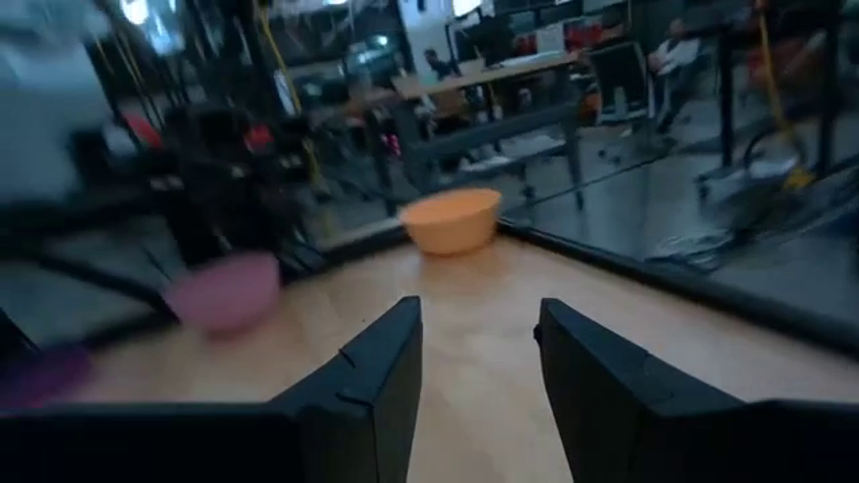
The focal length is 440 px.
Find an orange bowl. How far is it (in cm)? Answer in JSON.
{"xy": [448, 220], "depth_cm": 65.3}
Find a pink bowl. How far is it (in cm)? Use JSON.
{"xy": [222, 297], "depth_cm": 54.4}
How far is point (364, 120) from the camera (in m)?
2.94
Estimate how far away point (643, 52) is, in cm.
360.3
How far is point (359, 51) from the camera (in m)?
3.00
